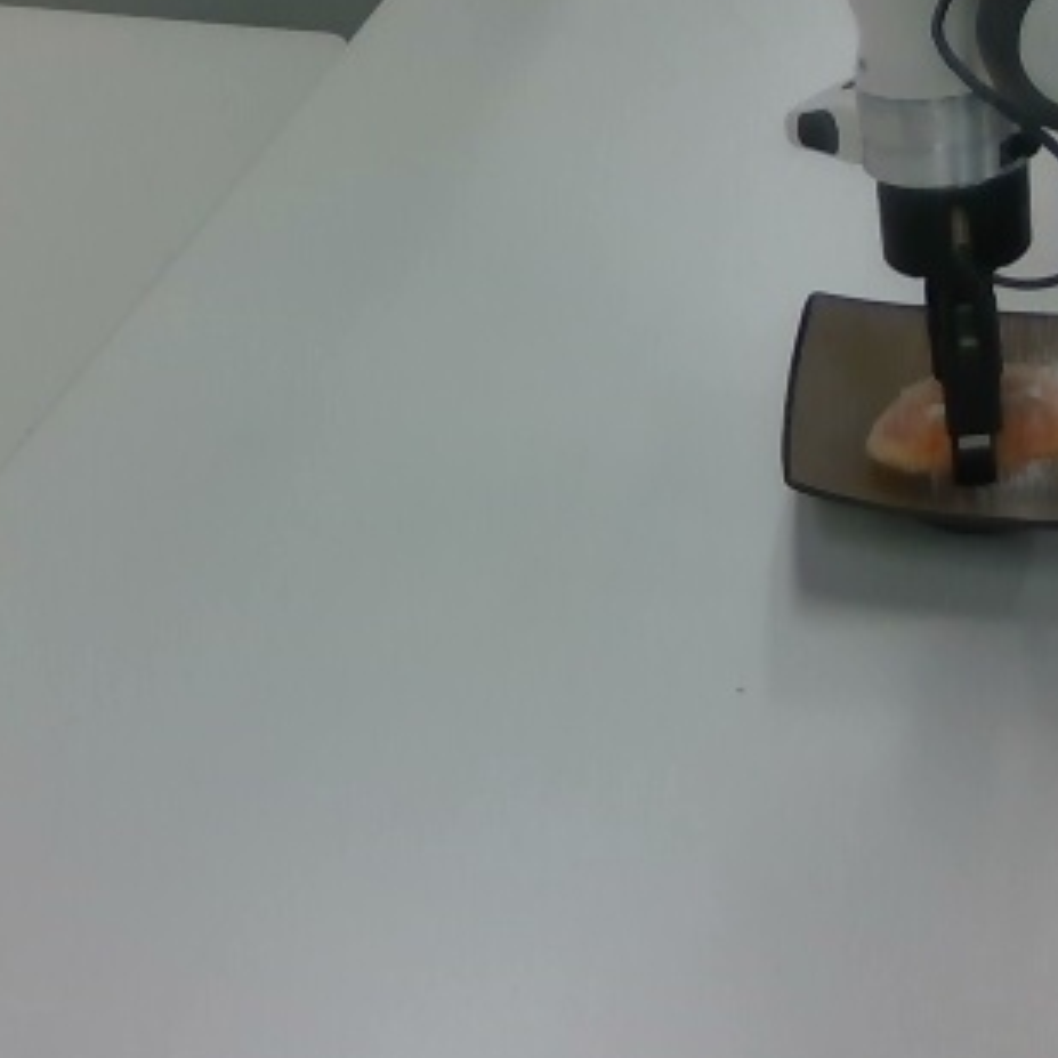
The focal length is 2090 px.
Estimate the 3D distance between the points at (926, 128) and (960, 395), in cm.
14.1
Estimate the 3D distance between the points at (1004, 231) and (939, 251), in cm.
3.3
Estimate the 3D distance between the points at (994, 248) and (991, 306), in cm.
4.3
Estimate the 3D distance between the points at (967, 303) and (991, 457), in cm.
9.4
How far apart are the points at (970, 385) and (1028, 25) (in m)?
0.226
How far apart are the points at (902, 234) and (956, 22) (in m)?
0.122
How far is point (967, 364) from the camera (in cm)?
106.5
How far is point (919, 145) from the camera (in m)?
1.035
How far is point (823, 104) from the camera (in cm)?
109.1
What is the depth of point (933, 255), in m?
1.071
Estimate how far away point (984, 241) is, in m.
1.061
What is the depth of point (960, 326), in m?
1.073
